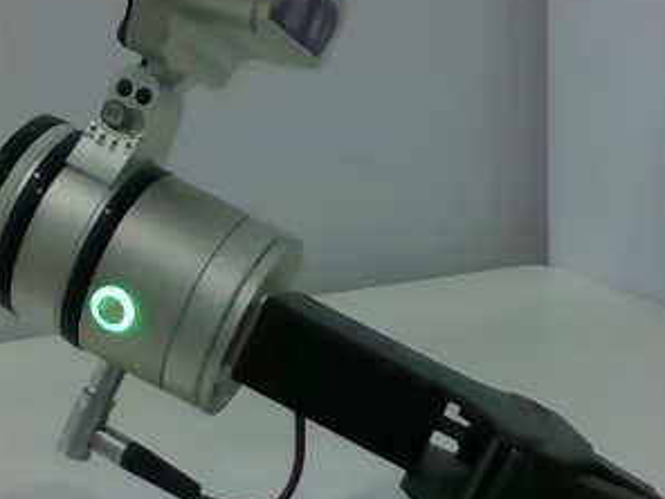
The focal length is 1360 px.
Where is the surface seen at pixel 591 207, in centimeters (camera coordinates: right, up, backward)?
(15.6, 2.5, -83.1)

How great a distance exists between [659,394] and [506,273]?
9.05 inches

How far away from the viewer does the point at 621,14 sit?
77.1 centimetres

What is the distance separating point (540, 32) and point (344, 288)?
7.88 inches

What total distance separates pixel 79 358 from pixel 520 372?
23.4 centimetres

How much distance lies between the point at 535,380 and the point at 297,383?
1.100 ft

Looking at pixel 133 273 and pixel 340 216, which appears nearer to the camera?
pixel 133 273

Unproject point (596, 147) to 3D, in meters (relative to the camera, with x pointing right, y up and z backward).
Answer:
(0.155, 0.060, -0.816)

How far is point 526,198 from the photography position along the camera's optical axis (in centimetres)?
90.2

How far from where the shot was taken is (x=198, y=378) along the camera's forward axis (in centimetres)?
36.5

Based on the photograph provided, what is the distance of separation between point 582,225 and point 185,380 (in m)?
0.519

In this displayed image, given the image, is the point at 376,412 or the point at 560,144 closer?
the point at 376,412

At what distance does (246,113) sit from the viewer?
0.806 metres

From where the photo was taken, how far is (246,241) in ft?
1.210

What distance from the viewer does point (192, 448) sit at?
60.5 centimetres

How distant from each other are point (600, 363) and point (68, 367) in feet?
0.915

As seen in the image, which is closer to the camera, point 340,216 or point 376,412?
point 376,412

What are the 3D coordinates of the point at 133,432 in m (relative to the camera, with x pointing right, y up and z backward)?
(-0.092, -0.085, -0.623)

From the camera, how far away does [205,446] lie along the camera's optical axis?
60.5cm

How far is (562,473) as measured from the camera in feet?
1.172

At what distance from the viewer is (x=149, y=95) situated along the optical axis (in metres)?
0.395
